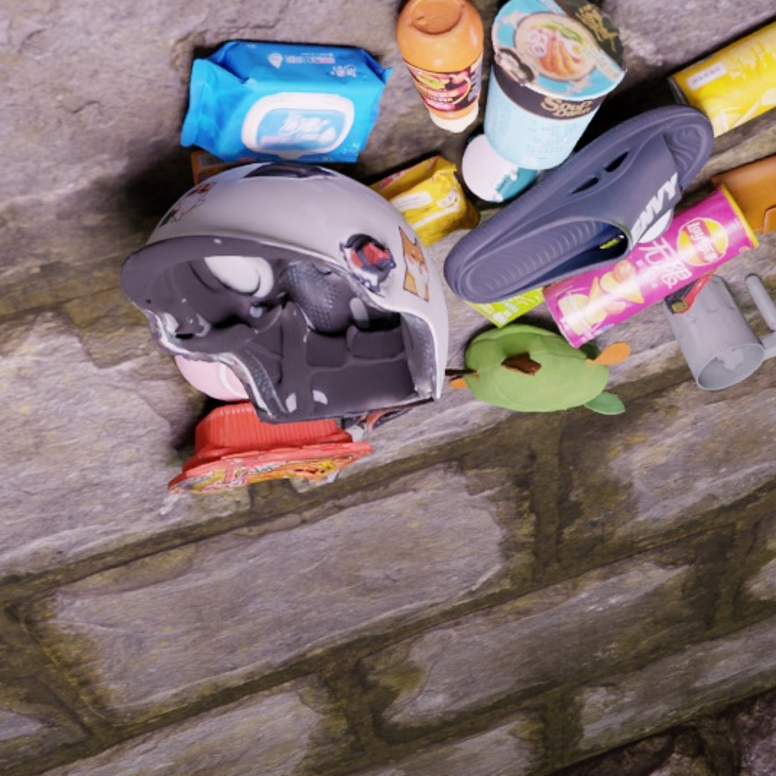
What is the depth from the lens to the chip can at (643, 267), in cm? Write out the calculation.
Edge pixels: (556, 324), (743, 213)
Actual size across the view ≈ 21.5 cm
Apparent size = sqrt((743 - 556)^2 + (324 - 213)^2) = 217 px
Focal length ≈ 1330 px
Distance = focal length * actual size / apparent size = 1330 * 21.5 / 217 = 131.8 cm
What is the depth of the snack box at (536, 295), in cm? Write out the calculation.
Edge pixels: (473, 309), (621, 241)
Actual size across the view ≈ 16.5 cm
Apparent size = sqrt((621 - 473)^2 + (309 - 241)^2) = 163 px
Distance = focal length * actual size / apparent size = 1330 * 16.5 / 163 = 134.6 cm
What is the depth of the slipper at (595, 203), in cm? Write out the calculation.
Edge pixels: (455, 295), (711, 124)
Actual size across the view ≈ 26.5 cm
Apparent size = sqrt((711 - 455)^2 + (295 - 124)^2) = 308 px
Distance = focal length * actual size / apparent size = 1330 * 26.5 / 308 = 114.4 cm
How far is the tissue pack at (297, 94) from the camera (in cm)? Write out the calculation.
Edge pixels: (188, 98), (379, 109)
Actual size across the view ≈ 14.8 cm
Apparent size = sqrt((379 - 188)^2 + (109 - 98)^2) = 191 px
Distance = focal length * actual size / apparent size = 1330 * 14.8 / 191 = 103.1 cm
